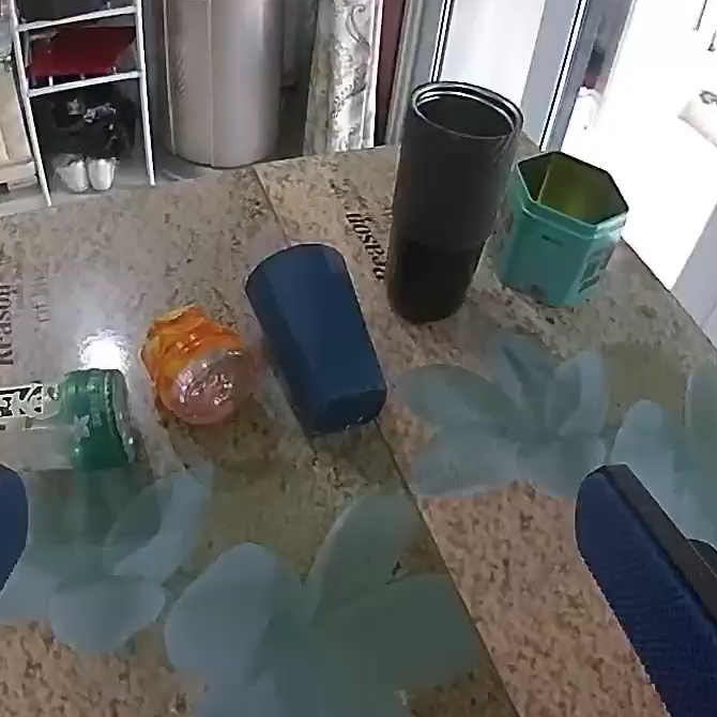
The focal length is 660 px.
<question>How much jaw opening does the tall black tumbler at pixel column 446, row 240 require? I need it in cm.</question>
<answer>I'd estimate 6.9 centimeters.</answer>
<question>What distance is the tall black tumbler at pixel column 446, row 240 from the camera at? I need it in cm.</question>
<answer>The camera is 43.5 centimeters from the tall black tumbler at pixel column 446, row 240.</answer>
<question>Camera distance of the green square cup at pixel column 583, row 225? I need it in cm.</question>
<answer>Approximately 47.0 centimeters.</answer>
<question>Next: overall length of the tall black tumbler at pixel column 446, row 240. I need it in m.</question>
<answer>0.180 meters or so.</answer>
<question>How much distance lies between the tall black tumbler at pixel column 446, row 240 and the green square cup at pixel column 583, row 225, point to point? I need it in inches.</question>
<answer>It comes to 4.8 inches.</answer>
